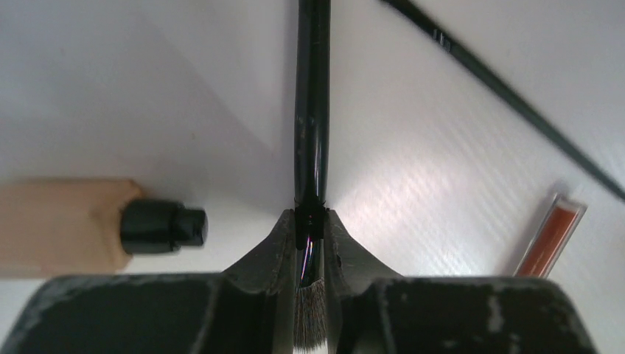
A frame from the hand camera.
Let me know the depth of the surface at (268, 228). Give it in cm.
15.1 cm
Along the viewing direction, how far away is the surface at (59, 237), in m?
0.112 m
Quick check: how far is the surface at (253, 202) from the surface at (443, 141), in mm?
88 mm
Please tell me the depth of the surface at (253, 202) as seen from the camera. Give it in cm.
14.5 cm
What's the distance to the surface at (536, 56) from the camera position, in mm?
124 mm
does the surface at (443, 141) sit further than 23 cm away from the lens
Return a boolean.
false
